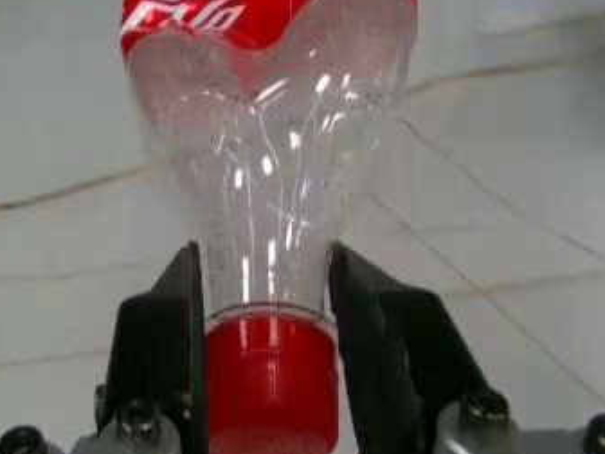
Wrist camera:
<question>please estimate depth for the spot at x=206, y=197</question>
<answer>Relative to the camera, the spot at x=206, y=197 sits at a depth of 14 cm.</answer>
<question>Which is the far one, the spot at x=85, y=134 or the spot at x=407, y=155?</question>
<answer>As for the spot at x=85, y=134 and the spot at x=407, y=155, the farther away is the spot at x=85, y=134.</answer>
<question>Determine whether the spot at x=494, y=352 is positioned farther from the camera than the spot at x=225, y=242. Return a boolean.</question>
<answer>true</answer>
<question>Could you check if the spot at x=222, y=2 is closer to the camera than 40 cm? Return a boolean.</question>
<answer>true</answer>
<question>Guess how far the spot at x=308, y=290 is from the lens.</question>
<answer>The depth at the spot at x=308, y=290 is 13 cm.</answer>
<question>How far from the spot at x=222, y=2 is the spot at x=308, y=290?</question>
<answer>The actual distance between the spot at x=308, y=290 and the spot at x=222, y=2 is close to 6 cm.</answer>
